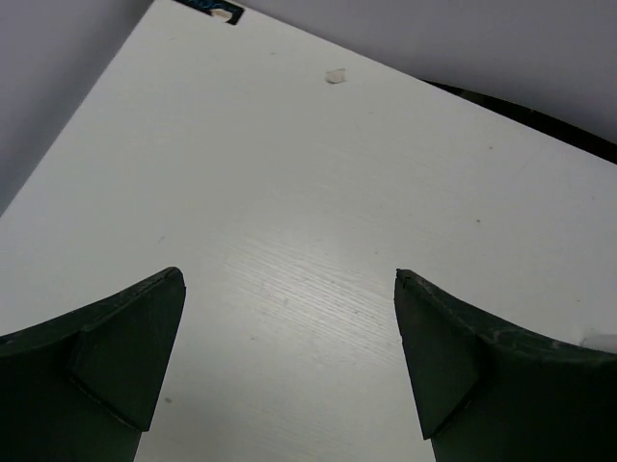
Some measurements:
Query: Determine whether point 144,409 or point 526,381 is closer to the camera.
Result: Point 526,381
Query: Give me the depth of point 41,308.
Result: 0.385 m
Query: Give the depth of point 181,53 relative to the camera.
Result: 0.489 m
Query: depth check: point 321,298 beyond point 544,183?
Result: No
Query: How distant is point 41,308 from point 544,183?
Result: 0.616 m
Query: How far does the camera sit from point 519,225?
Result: 0.474 m
